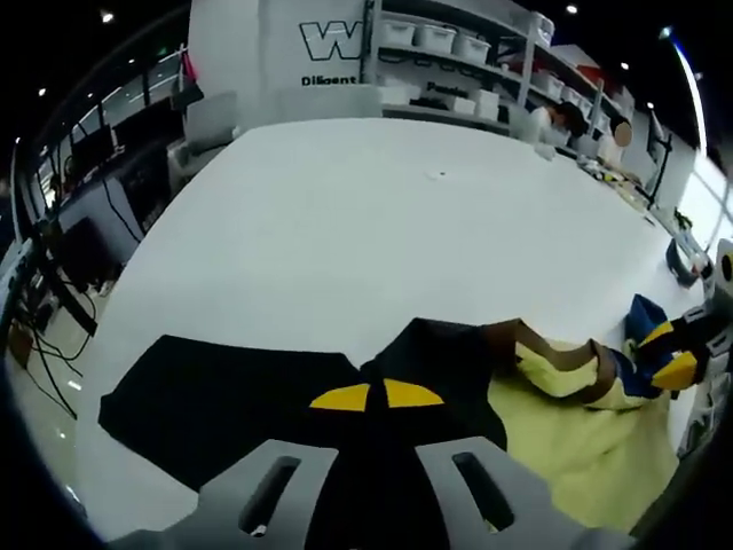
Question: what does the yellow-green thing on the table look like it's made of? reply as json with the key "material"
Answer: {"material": "fabric"}

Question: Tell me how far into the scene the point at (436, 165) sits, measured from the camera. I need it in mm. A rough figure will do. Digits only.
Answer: 418

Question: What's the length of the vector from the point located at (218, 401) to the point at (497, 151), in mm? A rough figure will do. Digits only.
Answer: 817

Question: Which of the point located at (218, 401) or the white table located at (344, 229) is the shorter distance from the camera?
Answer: point located at (218, 401)

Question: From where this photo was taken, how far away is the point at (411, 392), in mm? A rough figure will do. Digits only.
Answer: 93

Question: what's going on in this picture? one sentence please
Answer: a wide-angle gripper camera looks over a big white table with some dark and yellow-green fabric on it, while another gripper on the right holds part of the cloth and people work near shelves in the background.

